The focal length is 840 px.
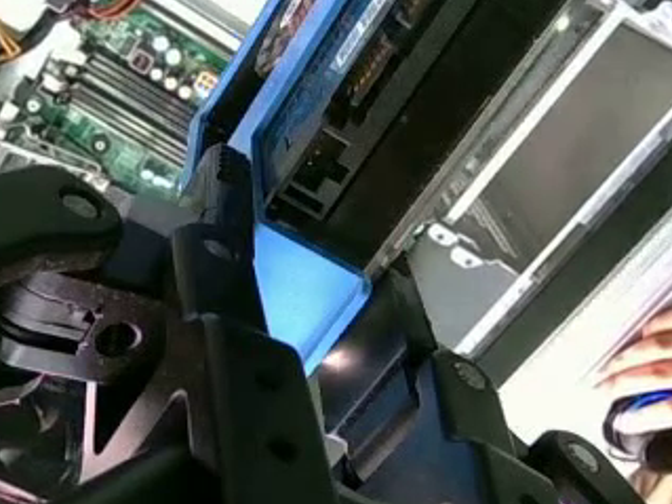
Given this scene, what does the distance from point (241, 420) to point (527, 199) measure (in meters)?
0.372

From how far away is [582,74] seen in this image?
0.463m

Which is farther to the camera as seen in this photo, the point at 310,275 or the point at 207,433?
the point at 310,275

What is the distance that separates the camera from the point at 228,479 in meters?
0.076

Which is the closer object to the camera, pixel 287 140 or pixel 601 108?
pixel 287 140

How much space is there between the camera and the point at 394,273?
152 mm

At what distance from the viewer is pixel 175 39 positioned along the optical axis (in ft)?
1.495

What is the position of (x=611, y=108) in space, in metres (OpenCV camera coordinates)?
(0.129, -0.067, 0.413)

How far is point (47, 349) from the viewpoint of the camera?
10.7 centimetres

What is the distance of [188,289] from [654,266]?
0.521m

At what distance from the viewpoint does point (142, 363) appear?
0.367 ft

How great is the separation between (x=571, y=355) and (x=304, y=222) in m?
0.491

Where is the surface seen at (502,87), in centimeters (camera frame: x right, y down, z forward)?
(2.7, -2.7, 14.3)

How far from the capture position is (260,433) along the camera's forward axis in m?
0.084

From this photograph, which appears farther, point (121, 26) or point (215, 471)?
point (121, 26)

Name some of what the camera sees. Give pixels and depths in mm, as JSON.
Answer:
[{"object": "disk", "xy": [447, 17], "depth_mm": 138}]

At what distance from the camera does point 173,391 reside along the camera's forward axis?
0.095 m

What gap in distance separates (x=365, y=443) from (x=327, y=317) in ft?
0.075
